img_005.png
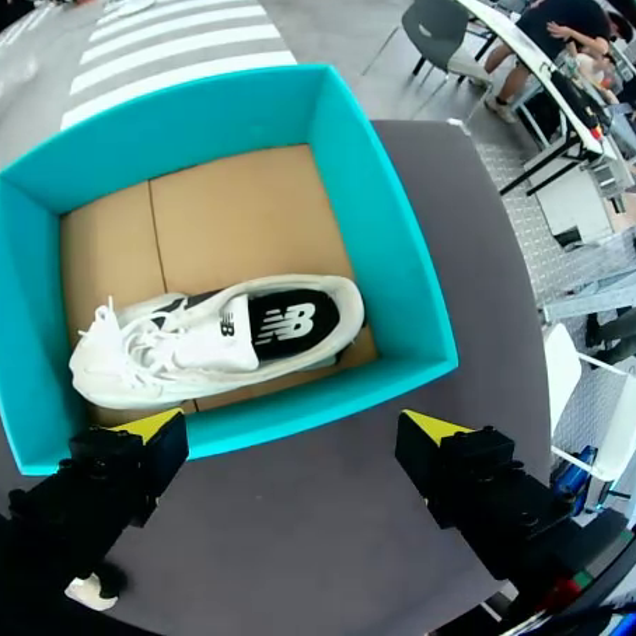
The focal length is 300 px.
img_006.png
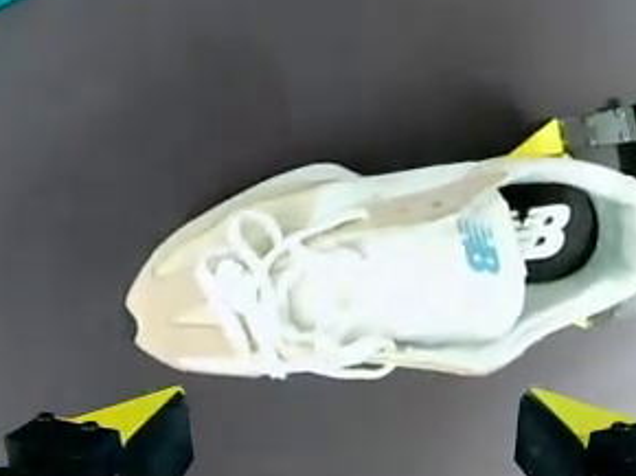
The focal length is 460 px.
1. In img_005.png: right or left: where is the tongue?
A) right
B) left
B)
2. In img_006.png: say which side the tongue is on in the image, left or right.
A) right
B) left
A)
